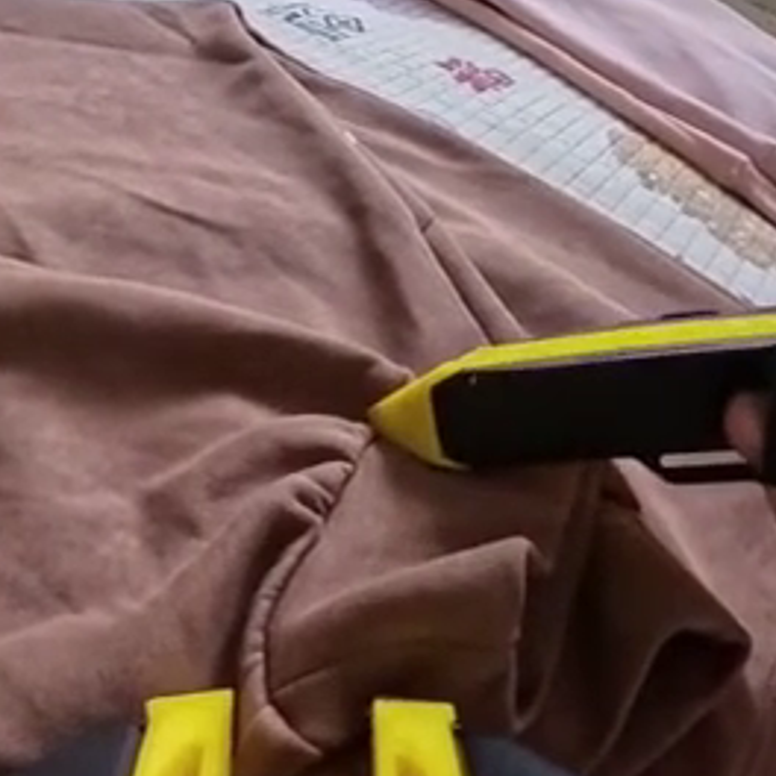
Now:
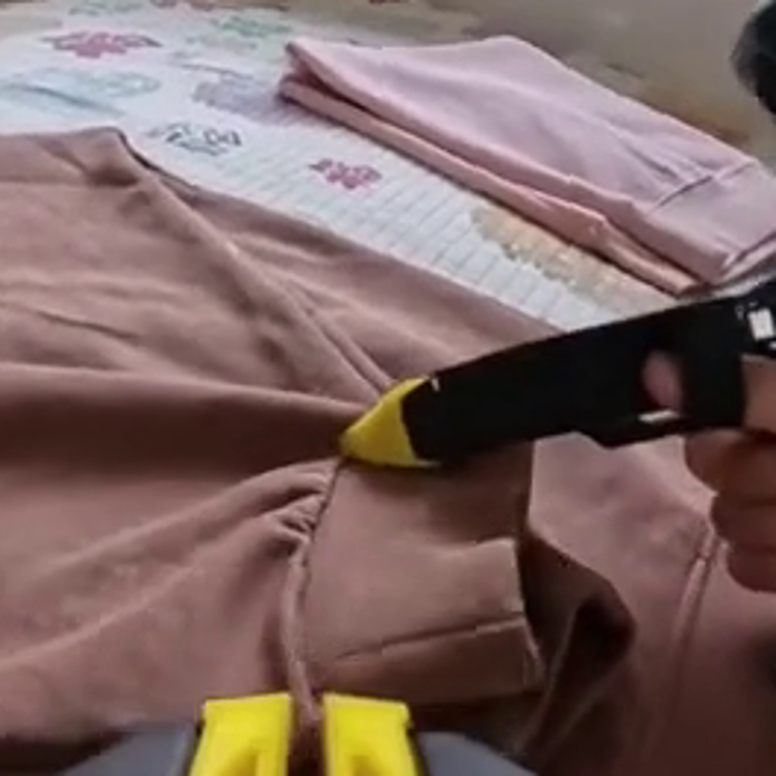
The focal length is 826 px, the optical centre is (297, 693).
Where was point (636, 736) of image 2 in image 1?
[753, 753]
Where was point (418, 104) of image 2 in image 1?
[556, 12]
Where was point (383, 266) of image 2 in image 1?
[512, 179]
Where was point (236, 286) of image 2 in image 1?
[348, 184]
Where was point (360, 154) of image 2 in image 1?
[491, 56]
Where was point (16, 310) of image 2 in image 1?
[104, 186]
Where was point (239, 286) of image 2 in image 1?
[351, 185]
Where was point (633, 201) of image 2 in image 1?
out of view
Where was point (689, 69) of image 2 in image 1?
out of view
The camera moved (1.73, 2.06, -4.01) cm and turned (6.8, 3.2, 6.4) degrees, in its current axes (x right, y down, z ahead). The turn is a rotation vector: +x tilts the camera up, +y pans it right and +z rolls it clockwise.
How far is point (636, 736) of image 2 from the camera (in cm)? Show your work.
In image 1: (753, 753)
Lens distortion: too large to triangulate
Estimated depth ≈ 33.5 cm
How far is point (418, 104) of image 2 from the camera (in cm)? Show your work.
In image 1: (556, 12)
Lens distortion: too large to triangulate
Estimated depth ≈ 82.3 cm
